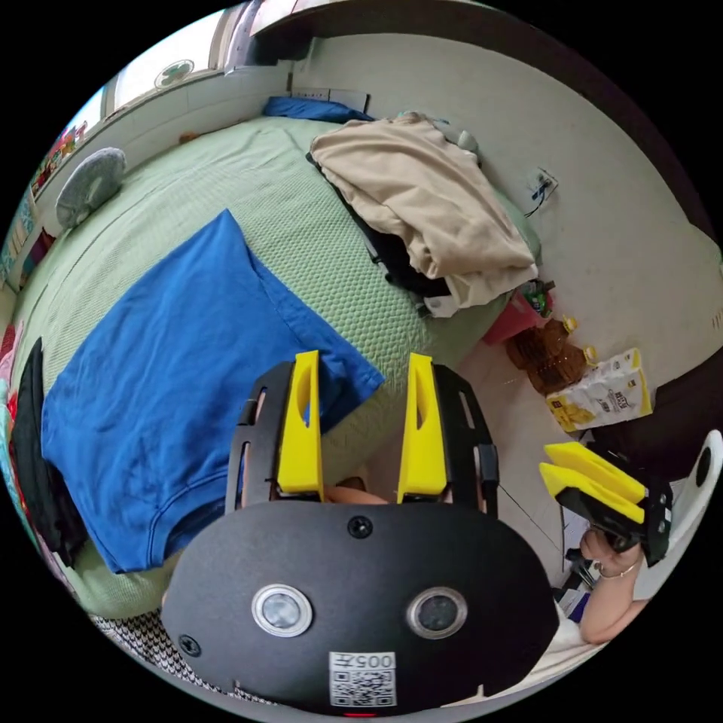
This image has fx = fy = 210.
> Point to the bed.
(316, 241)
